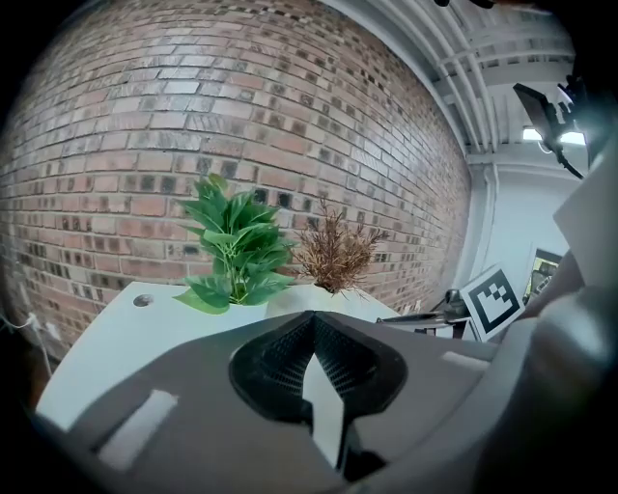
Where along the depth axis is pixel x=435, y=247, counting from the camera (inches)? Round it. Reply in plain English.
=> Pixel x=435, y=247 is at a depth of 43 in.
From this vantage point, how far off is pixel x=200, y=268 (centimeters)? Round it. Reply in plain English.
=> Pixel x=200, y=268 has a depth from the camera of 36 cm.
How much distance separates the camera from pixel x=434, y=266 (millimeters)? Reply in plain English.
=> The depth of pixel x=434, y=266 is 1192 mm.
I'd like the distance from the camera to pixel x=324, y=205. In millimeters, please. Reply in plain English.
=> Pixel x=324, y=205 appears at a camera distance of 500 mm.
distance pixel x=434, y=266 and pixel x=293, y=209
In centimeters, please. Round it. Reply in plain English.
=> A string stretched from pixel x=434, y=266 to pixel x=293, y=209 would measure 152 cm.
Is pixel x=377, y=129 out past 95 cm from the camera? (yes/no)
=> no
